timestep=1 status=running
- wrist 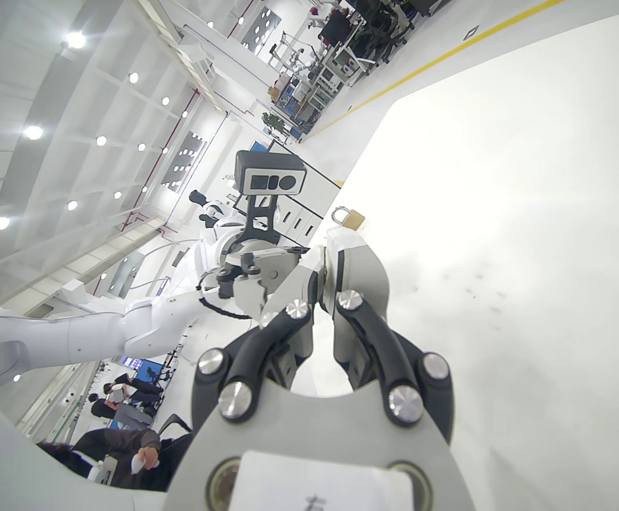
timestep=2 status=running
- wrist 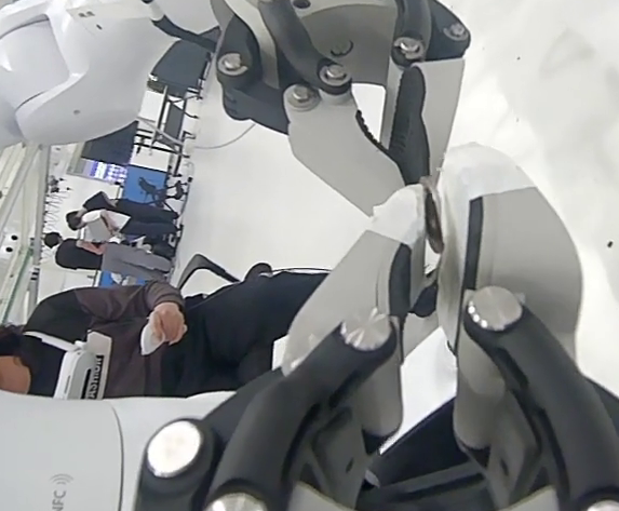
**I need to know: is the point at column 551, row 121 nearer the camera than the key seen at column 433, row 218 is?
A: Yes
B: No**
B

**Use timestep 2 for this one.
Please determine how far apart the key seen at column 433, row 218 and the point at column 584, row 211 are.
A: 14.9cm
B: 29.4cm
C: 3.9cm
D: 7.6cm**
A

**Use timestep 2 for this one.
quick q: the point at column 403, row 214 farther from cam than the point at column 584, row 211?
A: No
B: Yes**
A

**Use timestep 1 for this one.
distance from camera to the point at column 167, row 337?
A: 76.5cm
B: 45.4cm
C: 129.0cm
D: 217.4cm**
B

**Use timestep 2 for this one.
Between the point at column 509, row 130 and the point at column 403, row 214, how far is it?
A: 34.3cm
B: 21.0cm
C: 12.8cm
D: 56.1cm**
B

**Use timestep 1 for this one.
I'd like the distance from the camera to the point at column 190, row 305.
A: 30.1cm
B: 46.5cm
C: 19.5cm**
B

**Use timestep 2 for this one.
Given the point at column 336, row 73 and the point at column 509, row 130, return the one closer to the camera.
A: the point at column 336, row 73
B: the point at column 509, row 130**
A

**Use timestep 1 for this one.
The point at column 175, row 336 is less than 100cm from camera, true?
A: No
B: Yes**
B

